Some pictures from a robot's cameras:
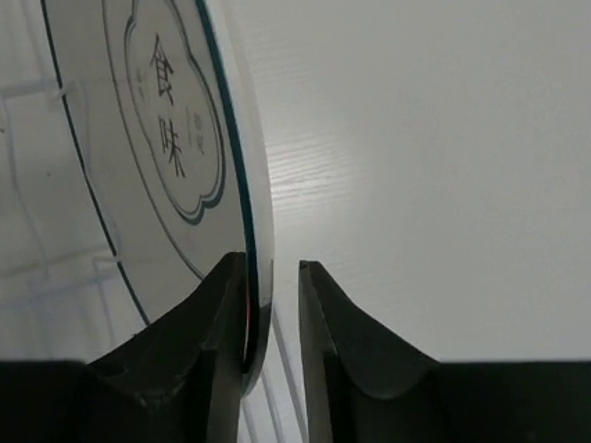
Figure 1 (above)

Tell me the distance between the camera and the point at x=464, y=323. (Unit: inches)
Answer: 16
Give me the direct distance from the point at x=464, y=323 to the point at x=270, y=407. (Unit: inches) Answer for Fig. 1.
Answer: 6
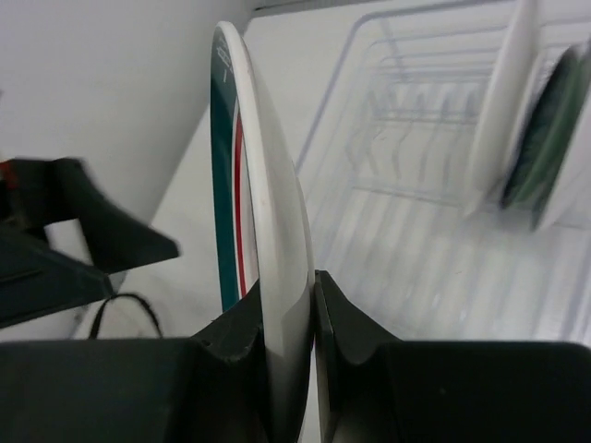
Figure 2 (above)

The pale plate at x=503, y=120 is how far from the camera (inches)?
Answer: 10
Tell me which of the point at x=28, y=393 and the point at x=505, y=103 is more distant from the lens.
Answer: point at x=505, y=103
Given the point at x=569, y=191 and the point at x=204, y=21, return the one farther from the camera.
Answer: point at x=204, y=21
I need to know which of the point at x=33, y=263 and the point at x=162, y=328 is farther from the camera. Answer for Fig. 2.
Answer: point at x=162, y=328
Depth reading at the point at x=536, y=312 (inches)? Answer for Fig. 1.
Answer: 17
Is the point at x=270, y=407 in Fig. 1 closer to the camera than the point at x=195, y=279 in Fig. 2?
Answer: Yes.
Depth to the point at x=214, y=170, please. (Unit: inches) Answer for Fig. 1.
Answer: 6
